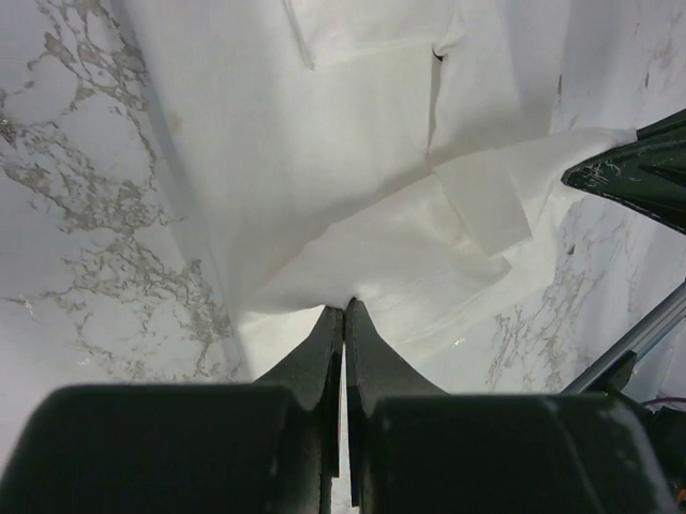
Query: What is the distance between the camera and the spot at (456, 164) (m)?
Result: 0.229 m.
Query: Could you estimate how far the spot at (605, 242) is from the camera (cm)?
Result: 42.2 cm.
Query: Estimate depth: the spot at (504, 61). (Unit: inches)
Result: 9.3 in.
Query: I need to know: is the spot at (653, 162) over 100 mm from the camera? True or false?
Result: True.
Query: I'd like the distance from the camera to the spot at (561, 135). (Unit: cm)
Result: 22.8 cm.
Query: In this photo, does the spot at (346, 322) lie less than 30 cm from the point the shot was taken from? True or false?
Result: True.
